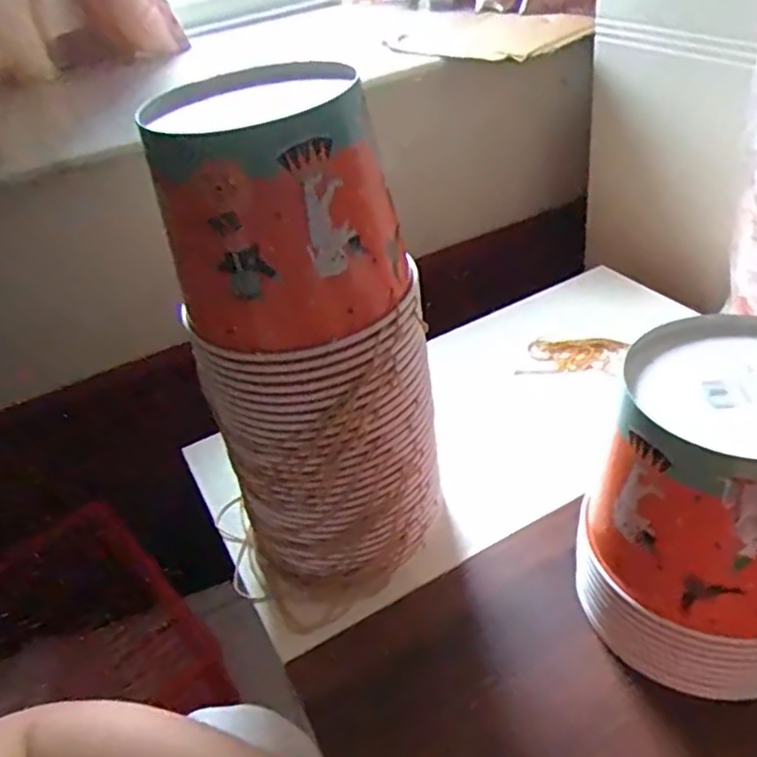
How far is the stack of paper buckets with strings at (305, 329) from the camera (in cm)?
48.1
